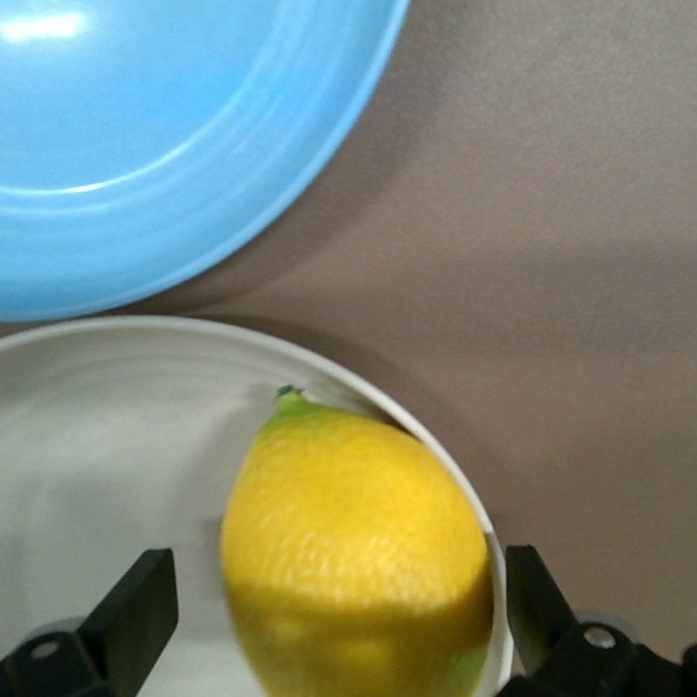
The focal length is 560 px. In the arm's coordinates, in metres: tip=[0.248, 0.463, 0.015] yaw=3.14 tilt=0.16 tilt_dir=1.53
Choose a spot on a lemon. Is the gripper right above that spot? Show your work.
Lemon: pixel (355, 559)
Spot straight below the gripper: (342, 555)
Offset right in the picture ≈ 0.006 m
Offset up in the picture ≈ 0.025 m
Picture right, in the arm's axes = (cos(yaw), sin(yaw)) = (cos(3.14), sin(3.14)) = (-1.000, 0.002)
Picture up, in the arm's axes = (-sin(yaw), cos(yaw)) = (-0.002, -1.000)
Move = offset right × picture right + offset up × picture up = 0.006 × (-1.000, 0.002) + 0.025 × (-0.002, -1.000) = (-0.006, -0.025) m
Goal = tip + move = (0.248, 0.463) + (-0.006, -0.025) = (0.242, 0.438) m
Distance to move = √((-0.006)² + (-0.025)²) = 0.026 m
Lined up (within 0.02 m)? 0.026 ≥ 0.02, so no
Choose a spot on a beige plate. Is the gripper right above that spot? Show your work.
Beige plate: pixel (71, 450)
Spot straight below the gripper: (342, 555)
Offset right in the picture ≈ -0.084 m
Offset up in the picture ≈ 0.027 m
Picture right, in the arm's axes = (cos(yaw), sin(yaw)) = (cos(3.14), sin(3.14)) = (-1.000, 0.002)
Picture up, in the arm's axes = (-sin(yaw), cos(yaw)) = (-0.002, -1.000)
Move = offset right × picture right + offset up × picture up = -0.084 × (-1.000, 0.002) + 0.027 × (-0.002, -1.000) = (0.084, -0.027) m
Goal = tip + move = (0.248, 0.463) + (0.084, -0.027) = (0.332, 0.436) m
Distance to move = √(0.084² + (-0.027)²) = 0.088 m
Lined up (within 0.02 m)? 0.088 ≥ 0.02, so no
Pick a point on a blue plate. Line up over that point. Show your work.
Blue plate: pixel (129, 144)
Spot straight below the gripper: (342, 555)
Offset right in the picture ≈ -0.055 m
Offset up in the picture ≈ 0.115 m
Picture right, in the arm's axes = (cos(yaw), sin(yaw)) = (cos(3.14), sin(3.14)) = (-1.000, 0.002)
Picture up, in the arm's axes = (-sin(yaw), cos(yaw)) = (-0.002, -1.000)
Move = offset right × picture right + offset up × picture up = -0.055 × (-1.000, 0.002) + 0.115 × (-0.002, -1.000) = (0.055, -0.115) m
Goal = tip + move = (0.248, 0.463) + (0.055, -0.115) = (0.303, 0.348) m
Distance to move = √(0.055² + (-0.115)²) = 0.127 m
Already lined up (within 0.02 m)? 0.127 ≥ 0.02, so no
